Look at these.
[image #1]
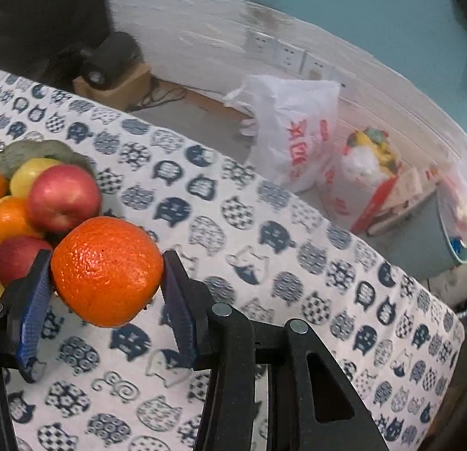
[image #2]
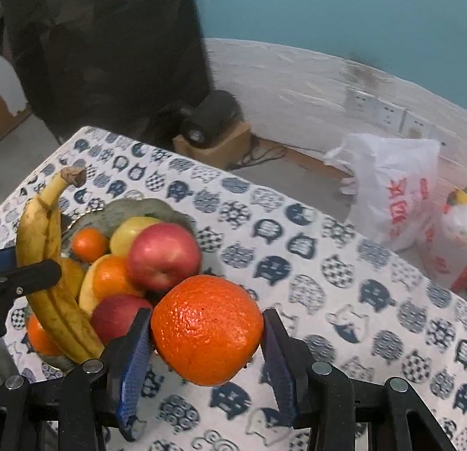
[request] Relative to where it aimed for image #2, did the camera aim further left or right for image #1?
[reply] right
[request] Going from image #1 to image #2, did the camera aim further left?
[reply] yes
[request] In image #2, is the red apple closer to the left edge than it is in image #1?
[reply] no
